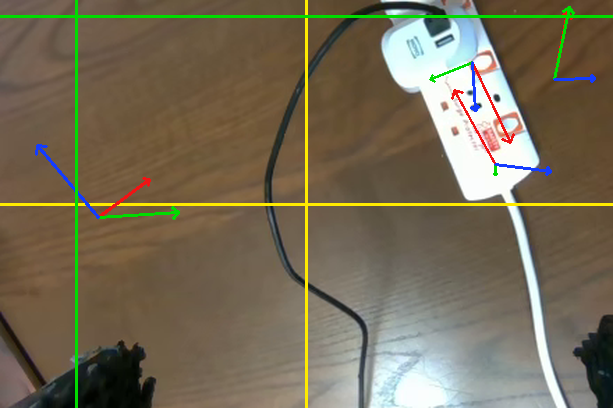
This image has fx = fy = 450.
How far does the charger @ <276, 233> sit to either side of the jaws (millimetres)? left: 68 mm
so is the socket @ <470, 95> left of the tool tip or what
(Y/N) N
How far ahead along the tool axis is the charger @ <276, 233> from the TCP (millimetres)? 302 mm
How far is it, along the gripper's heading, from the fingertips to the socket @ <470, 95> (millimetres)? 296 mm
